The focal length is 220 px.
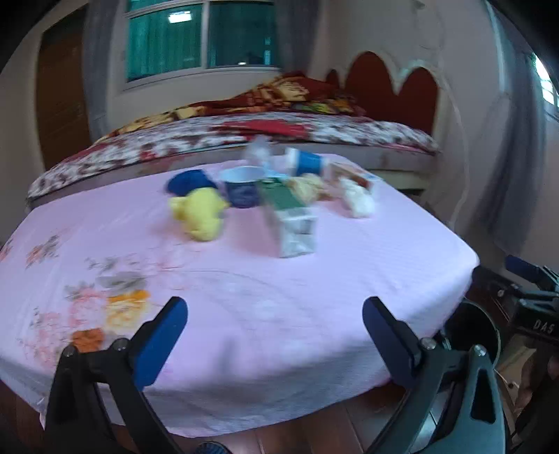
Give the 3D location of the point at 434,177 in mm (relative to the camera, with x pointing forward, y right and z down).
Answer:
(926, 921, -348)

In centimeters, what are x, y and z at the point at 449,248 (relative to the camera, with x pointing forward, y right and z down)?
(26.4, 28.9, 1.6)

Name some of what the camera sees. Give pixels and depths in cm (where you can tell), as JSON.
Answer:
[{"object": "window", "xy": [203, 35]}, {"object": "table", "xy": [314, 314], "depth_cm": 19.3}, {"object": "cup", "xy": [242, 190], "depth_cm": 33.6}, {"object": "bed", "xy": [245, 136], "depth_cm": 59.8}, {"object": "carton", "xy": [292, 224], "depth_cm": 22.6}, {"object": "crumpled wad", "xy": [201, 215], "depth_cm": 25.5}]

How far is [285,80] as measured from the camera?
1378 mm

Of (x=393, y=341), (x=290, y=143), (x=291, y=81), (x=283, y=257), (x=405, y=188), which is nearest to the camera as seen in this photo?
(x=393, y=341)

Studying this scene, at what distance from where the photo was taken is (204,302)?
20.2 centimetres

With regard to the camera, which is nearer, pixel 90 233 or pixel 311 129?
pixel 90 233

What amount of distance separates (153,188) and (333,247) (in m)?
0.418

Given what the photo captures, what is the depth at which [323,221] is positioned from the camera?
323mm

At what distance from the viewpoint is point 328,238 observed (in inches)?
11.31

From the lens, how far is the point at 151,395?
0.437 feet

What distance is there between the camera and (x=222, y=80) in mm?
1541

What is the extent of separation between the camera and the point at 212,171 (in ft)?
1.651

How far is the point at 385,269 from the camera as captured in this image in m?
0.238

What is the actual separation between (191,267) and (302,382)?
180 millimetres

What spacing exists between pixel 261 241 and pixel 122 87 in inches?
87.77

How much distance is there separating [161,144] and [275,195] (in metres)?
0.484

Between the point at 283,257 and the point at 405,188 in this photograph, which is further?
the point at 405,188
